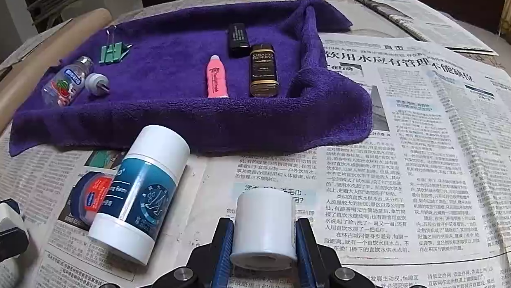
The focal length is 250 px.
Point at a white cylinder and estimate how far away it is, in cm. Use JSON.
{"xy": [264, 230], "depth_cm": 10.0}
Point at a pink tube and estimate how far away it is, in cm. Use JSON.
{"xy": [216, 79], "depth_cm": 19.8}
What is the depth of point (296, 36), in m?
0.26
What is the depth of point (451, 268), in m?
0.10
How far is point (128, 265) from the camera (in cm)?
12.2
